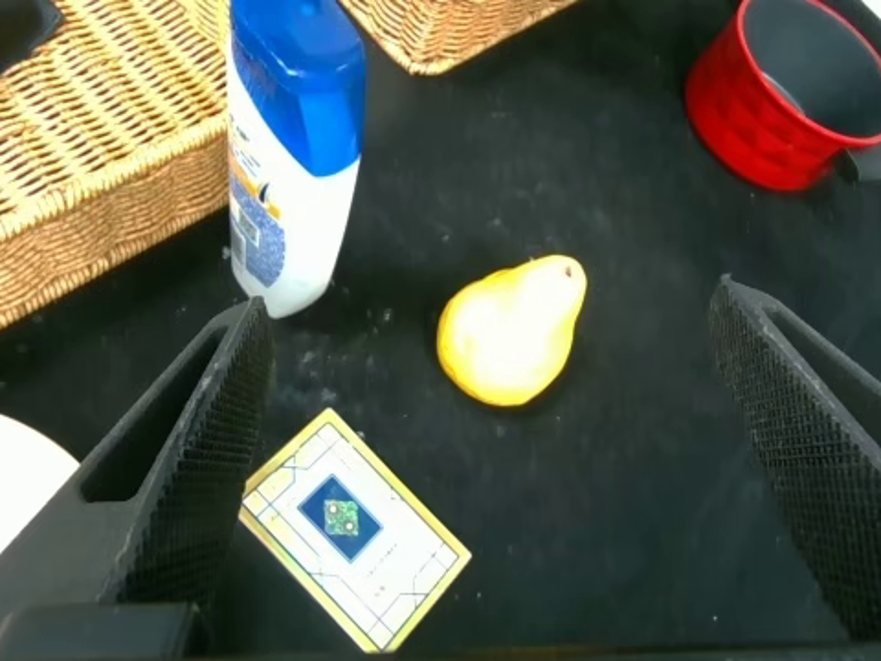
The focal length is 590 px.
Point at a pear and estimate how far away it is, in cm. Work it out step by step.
Position in the image: (509, 318)
Endpoints: (487, 403), (523, 264)
Size in the image = √((523 − 487)² + (403 − 264)²) = 144 px
Real size ≈ 7.3 cm
Depth = focal length × real size / size in the image = 590 × 7.3 / 144 = 29.9 cm
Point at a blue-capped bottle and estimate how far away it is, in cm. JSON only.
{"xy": [296, 67], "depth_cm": 16.5}
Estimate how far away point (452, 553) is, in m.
0.274
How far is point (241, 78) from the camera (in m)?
0.182
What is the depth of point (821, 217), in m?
0.471
